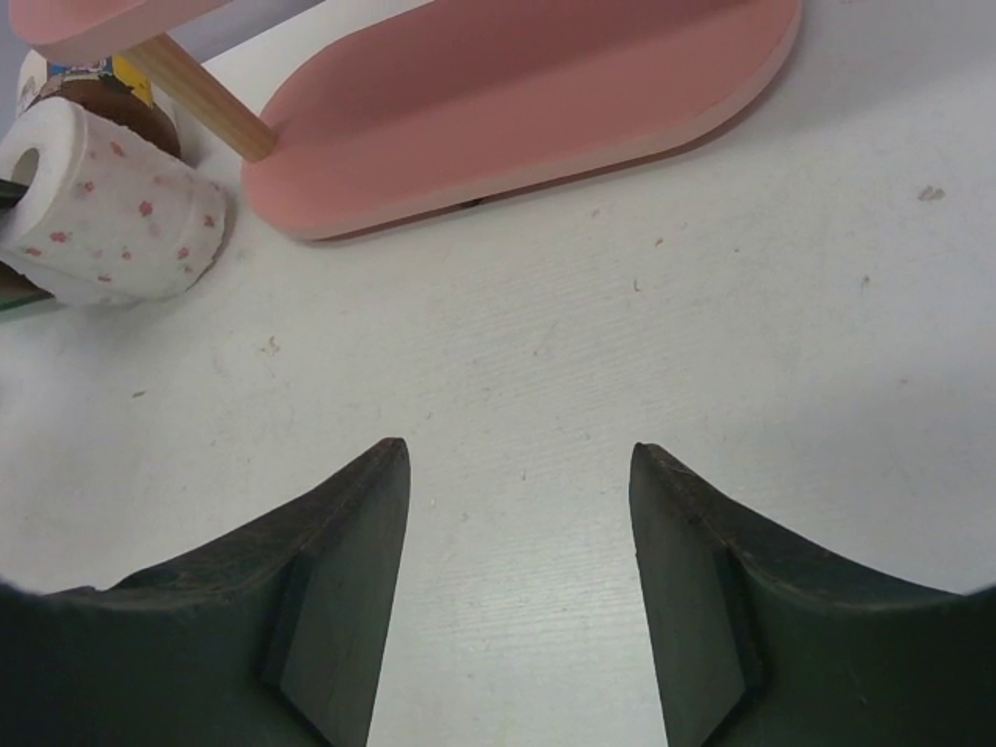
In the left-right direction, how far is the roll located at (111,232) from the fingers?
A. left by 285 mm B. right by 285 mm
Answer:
A. left by 285 mm
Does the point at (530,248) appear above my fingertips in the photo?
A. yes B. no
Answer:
A. yes
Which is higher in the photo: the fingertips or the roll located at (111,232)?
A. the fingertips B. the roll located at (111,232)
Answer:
B. the roll located at (111,232)
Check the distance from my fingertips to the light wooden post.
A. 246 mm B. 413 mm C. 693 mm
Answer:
B. 413 mm
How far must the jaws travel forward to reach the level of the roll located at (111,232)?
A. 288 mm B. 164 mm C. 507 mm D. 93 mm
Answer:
A. 288 mm
